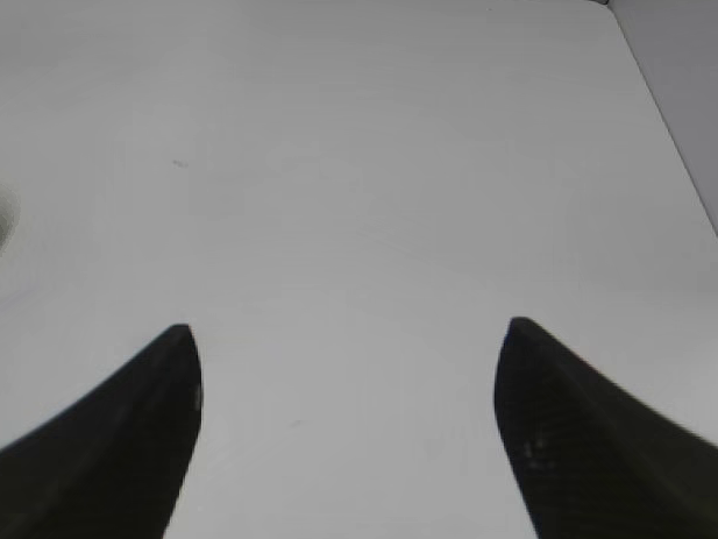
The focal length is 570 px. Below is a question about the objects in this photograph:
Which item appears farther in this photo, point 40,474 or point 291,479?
point 291,479

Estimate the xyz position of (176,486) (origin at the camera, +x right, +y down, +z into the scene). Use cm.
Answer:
(-3.3, 4.0, 10.7)

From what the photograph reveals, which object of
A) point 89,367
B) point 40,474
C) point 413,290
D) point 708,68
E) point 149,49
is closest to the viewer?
point 40,474

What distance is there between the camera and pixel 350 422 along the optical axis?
327 millimetres

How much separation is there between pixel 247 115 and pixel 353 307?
0.664 feet

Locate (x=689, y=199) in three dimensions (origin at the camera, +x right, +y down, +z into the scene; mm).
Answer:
(255, -54, 443)

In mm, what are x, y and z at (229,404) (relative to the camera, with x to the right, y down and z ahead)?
(-73, 77, 329)

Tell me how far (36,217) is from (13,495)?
1.264 feet

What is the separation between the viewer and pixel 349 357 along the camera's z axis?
13.77 inches

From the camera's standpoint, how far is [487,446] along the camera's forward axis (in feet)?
1.064

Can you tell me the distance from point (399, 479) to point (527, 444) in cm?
21.9

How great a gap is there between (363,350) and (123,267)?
0.550ft

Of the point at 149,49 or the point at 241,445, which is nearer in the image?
the point at 241,445

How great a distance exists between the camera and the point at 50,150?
1.423 ft

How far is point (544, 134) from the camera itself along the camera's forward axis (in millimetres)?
477

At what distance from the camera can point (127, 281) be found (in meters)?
0.371

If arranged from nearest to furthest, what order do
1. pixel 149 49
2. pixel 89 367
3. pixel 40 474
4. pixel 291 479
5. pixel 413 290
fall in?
pixel 40 474 → pixel 291 479 → pixel 89 367 → pixel 413 290 → pixel 149 49

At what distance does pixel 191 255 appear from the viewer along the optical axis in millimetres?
386

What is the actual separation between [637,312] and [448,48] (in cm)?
30.4

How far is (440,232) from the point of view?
410mm

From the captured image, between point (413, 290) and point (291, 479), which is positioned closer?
point (291, 479)

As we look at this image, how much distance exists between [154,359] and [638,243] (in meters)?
0.395

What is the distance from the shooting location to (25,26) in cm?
52.2
